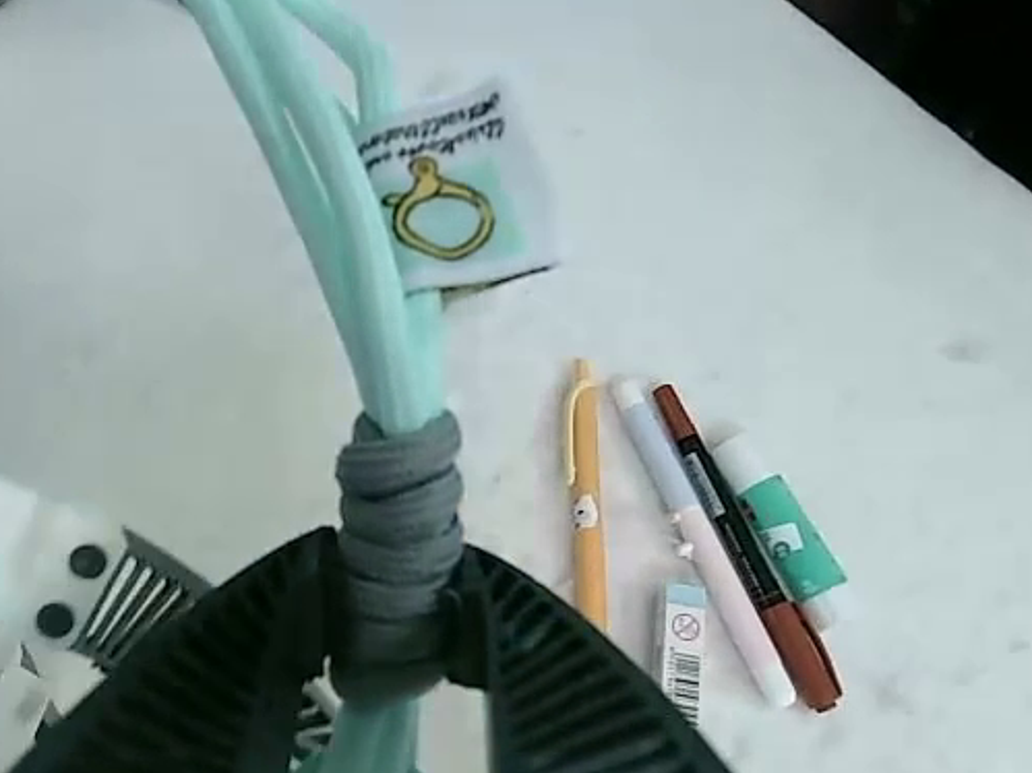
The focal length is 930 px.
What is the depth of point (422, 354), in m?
0.12
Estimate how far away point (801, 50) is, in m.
0.48
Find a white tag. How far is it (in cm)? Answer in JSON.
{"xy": [453, 168], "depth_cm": 12.5}
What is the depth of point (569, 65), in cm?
47.5
